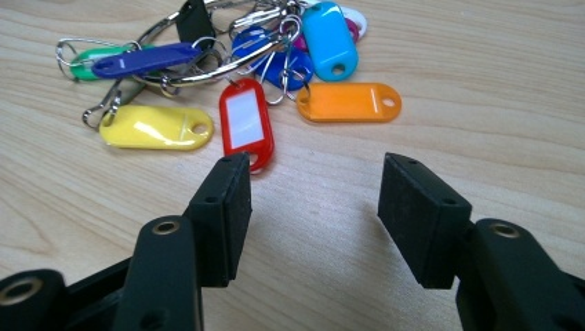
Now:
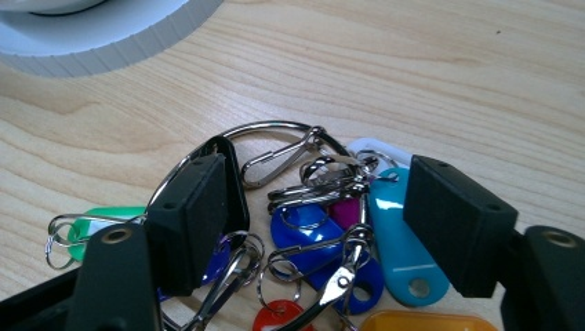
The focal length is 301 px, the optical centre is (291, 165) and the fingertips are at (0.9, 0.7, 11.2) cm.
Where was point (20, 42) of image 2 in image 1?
out of view
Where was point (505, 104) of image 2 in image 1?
out of view
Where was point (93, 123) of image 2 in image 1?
[88, 7]
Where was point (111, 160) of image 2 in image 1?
[104, 27]
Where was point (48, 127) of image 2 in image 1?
[49, 11]
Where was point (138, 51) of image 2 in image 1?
out of view
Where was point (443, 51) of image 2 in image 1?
out of view
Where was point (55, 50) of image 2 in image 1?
out of view
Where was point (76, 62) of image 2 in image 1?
out of view
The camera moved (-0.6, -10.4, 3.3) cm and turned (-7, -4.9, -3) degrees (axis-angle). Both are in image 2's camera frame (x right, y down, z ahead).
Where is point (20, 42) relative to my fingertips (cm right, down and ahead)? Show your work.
Match in image 1: out of view, so can't triangulate
Depth ~ 15.2 cm
Right of the camera = (x - centre x) * depth / focal length = (20 - 291) * 15.2 / 301 = -13.7 cm
Down from the camera = (y - centre y) * depth / focal length = (42 - 165) * 15.2 / 301 = -6.2 cm
Offset = (right, down, depth) - fingertips = (-13.7, -6.2, 15.2) - (0.9, 0.7, 11.2) = (-14.6, -6.9, 4.0) cm
Between the fingers? no
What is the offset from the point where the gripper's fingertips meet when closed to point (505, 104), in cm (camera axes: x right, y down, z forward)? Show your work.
Match in image 1: out of view, so can't triangulate
Depth ~ 13.3 cm
Right of the camera = (x - centre x) * depth / focal length = (505 - 291) * 13.3 / 301 = 9.5 cm
Down from the camera = (y - centre y) * depth / focal length = (104 - 165) * 13.3 / 301 = -2.7 cm
Offset = (right, down, depth) - fingertips = (9.5, -2.7, 13.3) - (0.9, 0.7, 11.2) = (8.6, -3.4, 2.1) cm
Between the fingers? no
